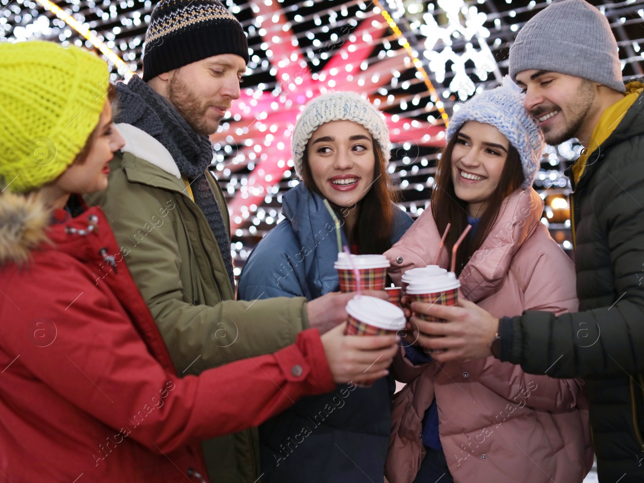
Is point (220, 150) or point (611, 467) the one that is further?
point (220, 150)

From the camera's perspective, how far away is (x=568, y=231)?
613 cm

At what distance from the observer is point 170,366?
4.07ft

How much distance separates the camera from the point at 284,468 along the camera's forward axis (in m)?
1.60

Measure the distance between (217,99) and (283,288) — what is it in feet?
2.78

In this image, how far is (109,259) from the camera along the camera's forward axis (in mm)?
1104

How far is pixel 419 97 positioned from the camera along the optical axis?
15.6 ft

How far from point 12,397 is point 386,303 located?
819 mm

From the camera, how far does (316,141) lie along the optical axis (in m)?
1.99

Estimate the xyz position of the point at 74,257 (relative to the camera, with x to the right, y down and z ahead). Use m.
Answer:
(-0.53, 0.03, 1.09)

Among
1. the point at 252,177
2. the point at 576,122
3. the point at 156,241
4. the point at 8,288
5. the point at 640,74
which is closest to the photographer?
the point at 8,288

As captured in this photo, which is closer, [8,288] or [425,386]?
[8,288]

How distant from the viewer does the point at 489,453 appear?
154cm

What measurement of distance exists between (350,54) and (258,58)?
1061mm

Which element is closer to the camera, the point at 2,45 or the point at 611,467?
the point at 2,45

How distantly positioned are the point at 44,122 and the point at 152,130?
61cm

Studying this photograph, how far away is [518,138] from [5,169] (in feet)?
4.99

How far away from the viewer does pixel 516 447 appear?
5.02 ft

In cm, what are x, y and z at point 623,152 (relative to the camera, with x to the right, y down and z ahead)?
(80, -24, 137)

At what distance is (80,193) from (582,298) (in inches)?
54.3

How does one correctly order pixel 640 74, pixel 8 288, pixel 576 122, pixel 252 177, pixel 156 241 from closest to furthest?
1. pixel 8 288
2. pixel 156 241
3. pixel 576 122
4. pixel 640 74
5. pixel 252 177

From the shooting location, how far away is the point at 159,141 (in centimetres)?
161

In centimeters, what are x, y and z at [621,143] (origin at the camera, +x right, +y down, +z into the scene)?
(81, -26, 140)
